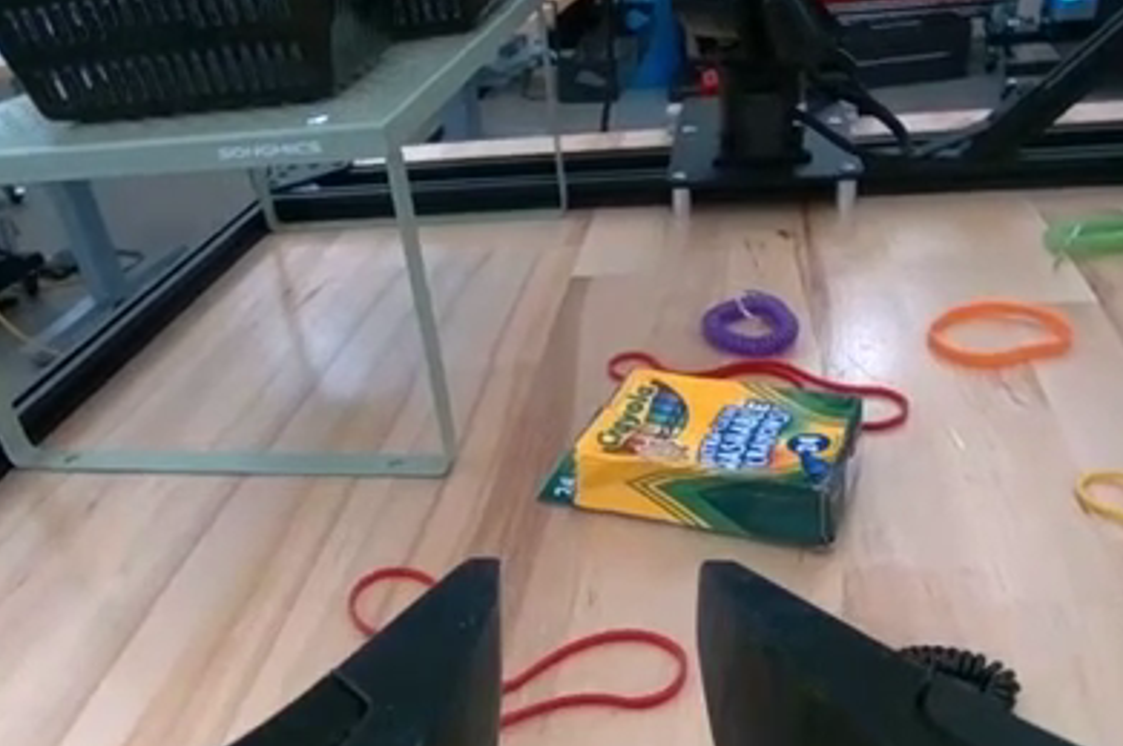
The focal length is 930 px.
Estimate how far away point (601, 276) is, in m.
0.563
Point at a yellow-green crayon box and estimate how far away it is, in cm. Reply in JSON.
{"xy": [713, 454], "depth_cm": 35.5}
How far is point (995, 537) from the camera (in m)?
0.331
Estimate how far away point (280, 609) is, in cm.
34.8
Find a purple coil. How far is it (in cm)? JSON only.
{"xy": [756, 308], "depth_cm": 48.5}
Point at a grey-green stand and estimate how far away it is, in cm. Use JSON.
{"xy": [4, 147], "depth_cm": 36.4}
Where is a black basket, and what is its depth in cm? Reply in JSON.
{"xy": [239, 24], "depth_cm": 34.1}
